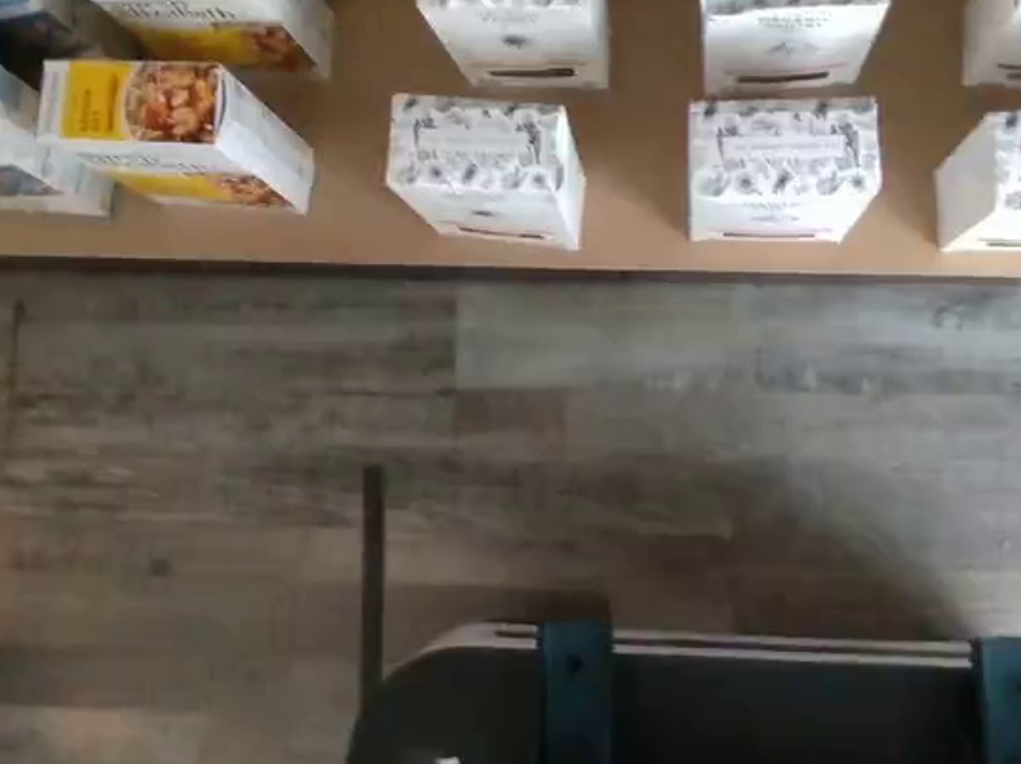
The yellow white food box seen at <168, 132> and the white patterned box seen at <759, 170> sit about 0.407 metres from each other.
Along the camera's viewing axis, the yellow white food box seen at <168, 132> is 0.800 metres out.
